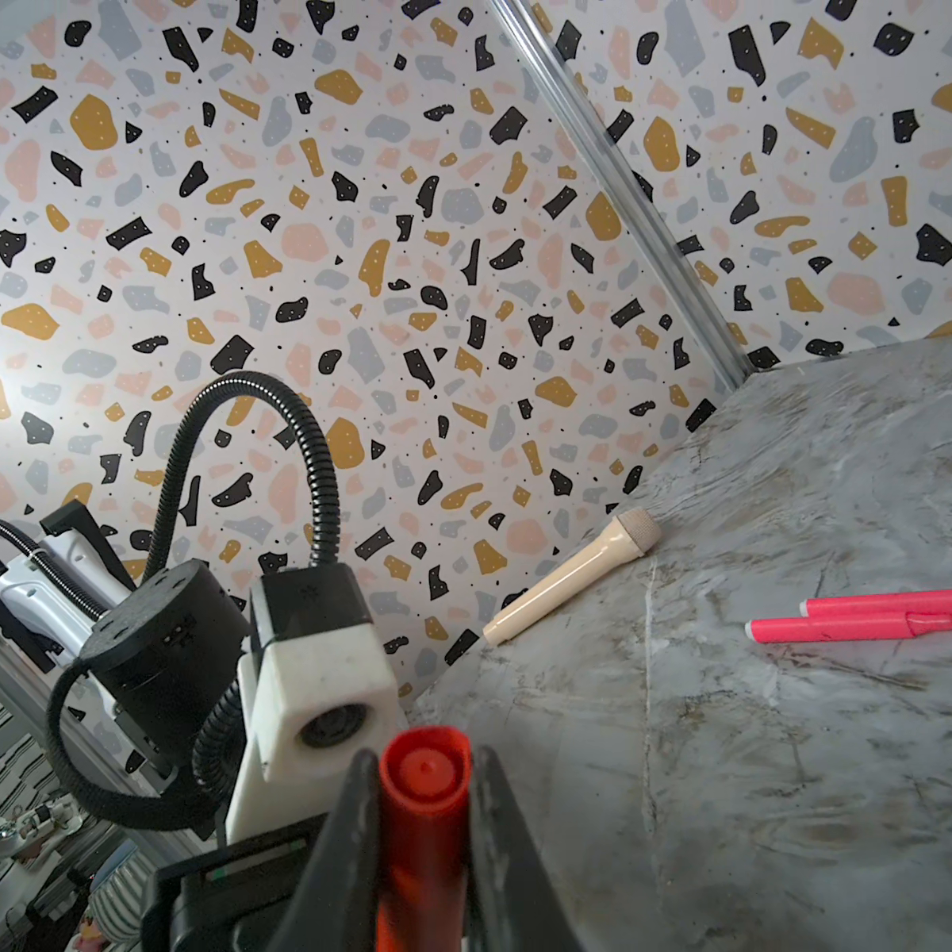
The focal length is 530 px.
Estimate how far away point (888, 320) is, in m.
0.615
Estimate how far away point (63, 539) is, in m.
0.381
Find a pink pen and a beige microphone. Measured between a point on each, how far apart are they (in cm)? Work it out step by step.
Pink pen: at (881, 626), depth ≈ 33.3 cm
Beige microphone: at (633, 533), depth ≈ 57.7 cm
Difference across the image ≈ 6.6 cm
Depth difference = 57.7 - 33.3 = 24.4 cm
Distance = √(difference across the image² + depth difference²) = √(6.6² + 24.4²) = 25.3 cm
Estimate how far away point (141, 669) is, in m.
0.204
